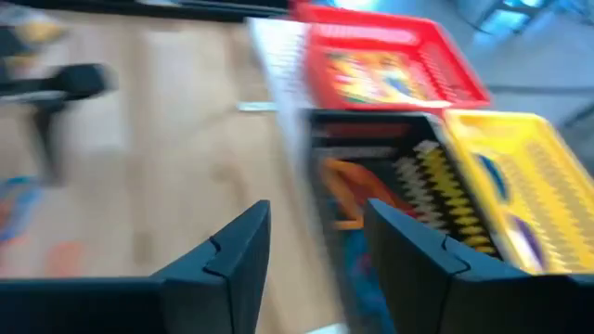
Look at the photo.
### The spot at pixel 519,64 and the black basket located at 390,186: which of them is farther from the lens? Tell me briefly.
the spot at pixel 519,64

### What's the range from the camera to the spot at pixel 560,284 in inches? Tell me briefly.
Around 1.5 in.

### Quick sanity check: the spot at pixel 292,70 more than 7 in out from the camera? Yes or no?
Yes

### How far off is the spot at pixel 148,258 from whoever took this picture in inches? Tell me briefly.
Somewhere near 11.6 in.

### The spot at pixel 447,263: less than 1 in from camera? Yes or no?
No

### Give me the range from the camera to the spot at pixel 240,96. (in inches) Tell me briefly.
Approximately 17.0 in.

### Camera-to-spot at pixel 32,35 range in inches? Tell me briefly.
14.7 in or so.

